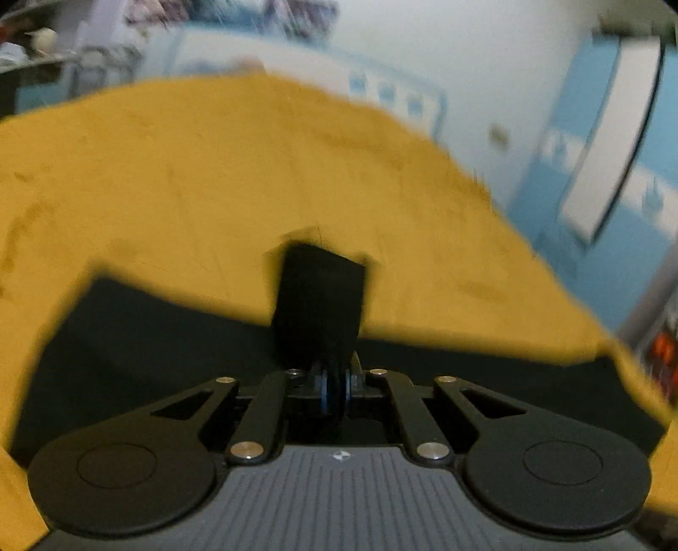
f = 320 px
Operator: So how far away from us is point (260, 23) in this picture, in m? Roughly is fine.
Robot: Approx. 1.21 metres
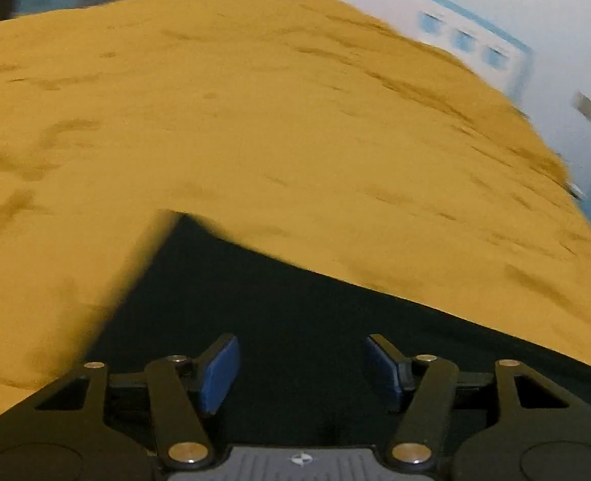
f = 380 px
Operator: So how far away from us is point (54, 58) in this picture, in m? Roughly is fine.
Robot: Approx. 0.46 metres
